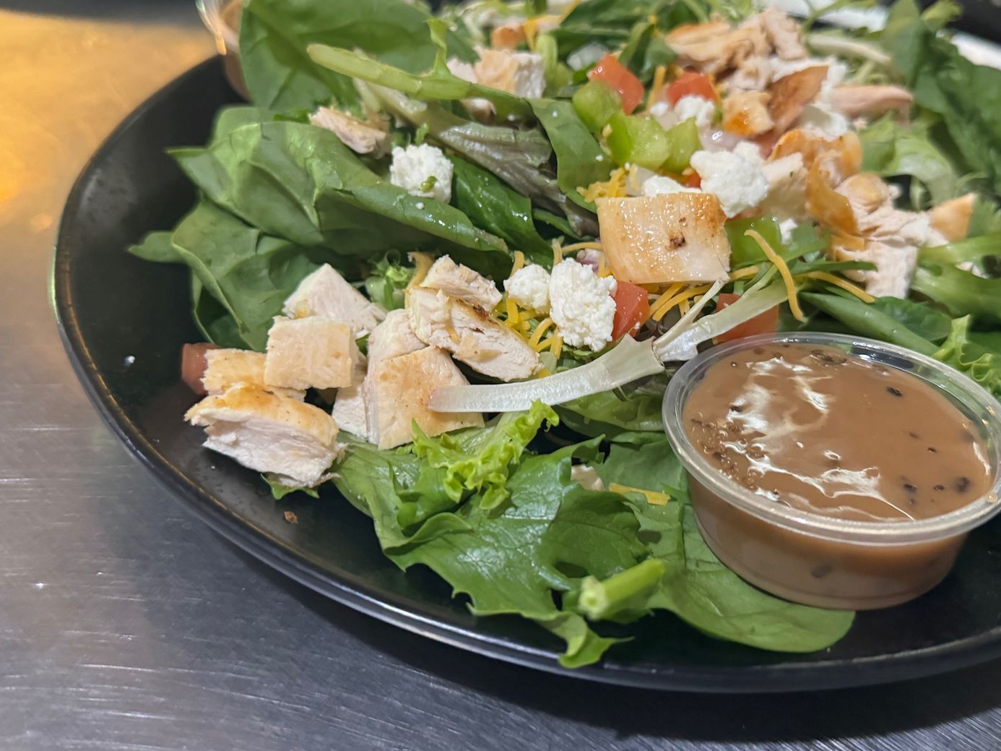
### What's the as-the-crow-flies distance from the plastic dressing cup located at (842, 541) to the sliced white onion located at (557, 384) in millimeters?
68 mm.

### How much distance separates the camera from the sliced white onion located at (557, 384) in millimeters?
247 mm.

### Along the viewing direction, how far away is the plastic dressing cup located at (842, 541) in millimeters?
210 mm.

